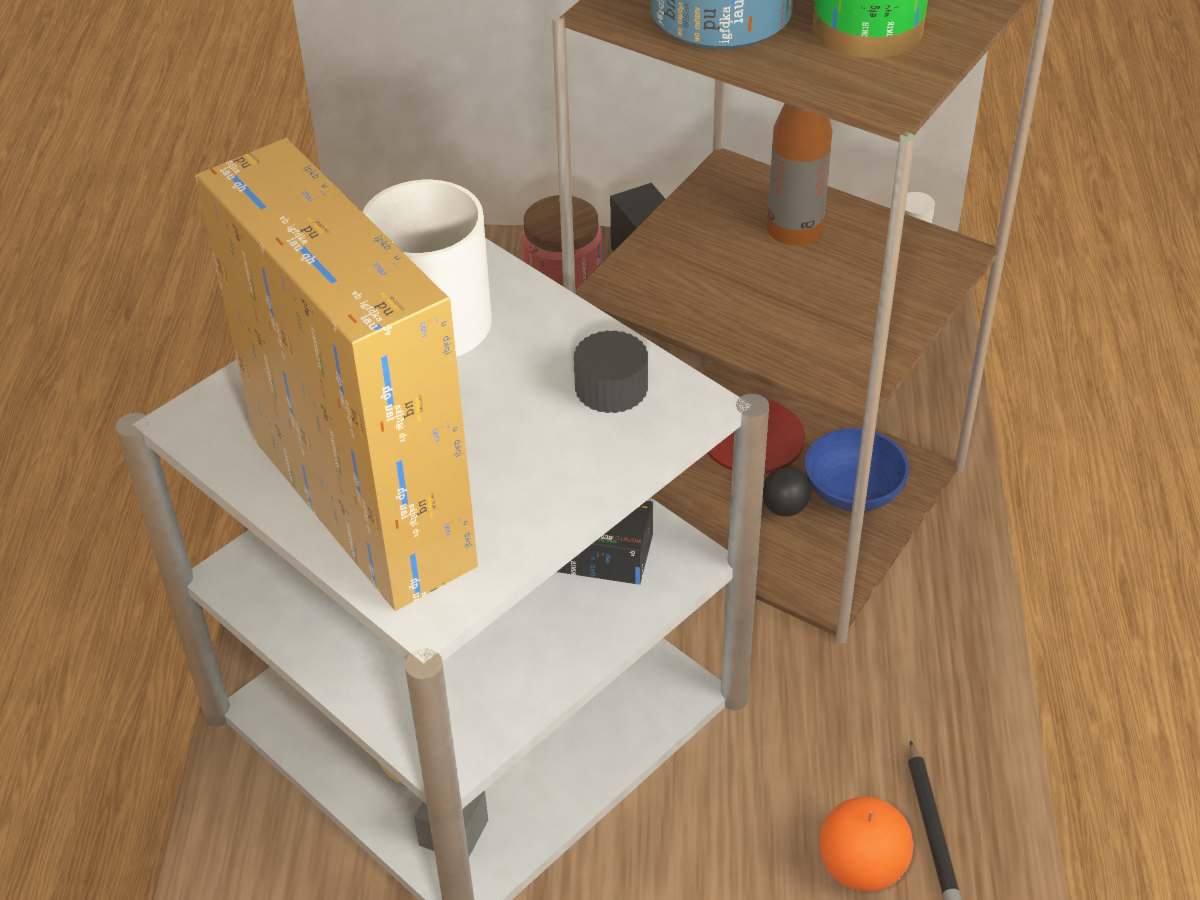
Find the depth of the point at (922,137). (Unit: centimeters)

171 centimetres

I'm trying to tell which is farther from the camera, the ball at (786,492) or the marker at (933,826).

the ball

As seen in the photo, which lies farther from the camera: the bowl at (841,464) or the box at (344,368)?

the bowl

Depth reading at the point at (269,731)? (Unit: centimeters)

129 centimetres

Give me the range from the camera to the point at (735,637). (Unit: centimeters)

125 centimetres

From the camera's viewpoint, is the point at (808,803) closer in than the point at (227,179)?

no

